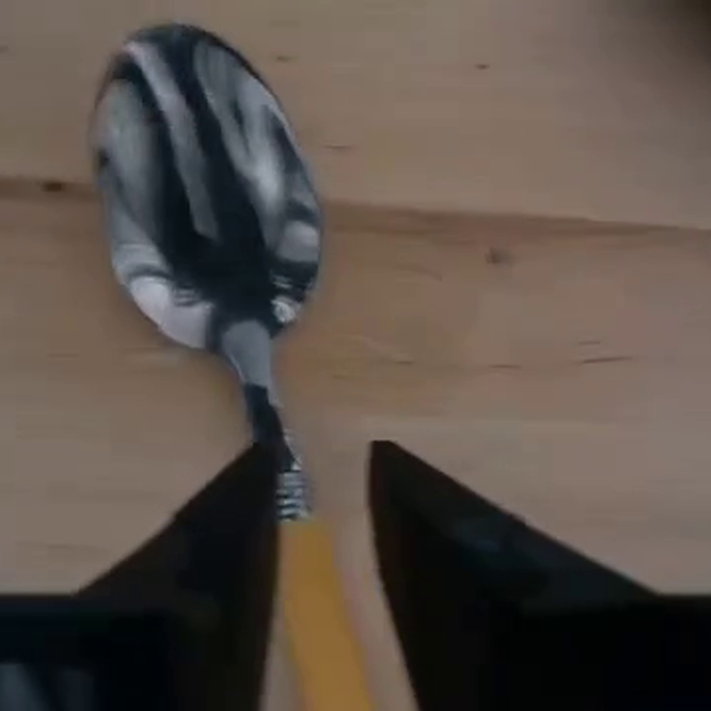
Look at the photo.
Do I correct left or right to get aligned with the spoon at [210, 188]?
Left, I think.
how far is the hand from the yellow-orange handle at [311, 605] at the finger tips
Estimated at 7.1 cm.
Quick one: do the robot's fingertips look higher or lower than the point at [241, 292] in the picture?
In the picture, the robot's fingertips appear lower than the point at [241, 292].
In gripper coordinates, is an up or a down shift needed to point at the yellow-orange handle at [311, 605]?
Move down.
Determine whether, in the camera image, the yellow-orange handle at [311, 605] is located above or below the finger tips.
The yellow-orange handle at [311, 605] appears below the finger tips in the camera image.
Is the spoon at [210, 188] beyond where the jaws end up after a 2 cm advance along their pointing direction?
Yes.
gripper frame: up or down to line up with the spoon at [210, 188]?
The gripper should go up.
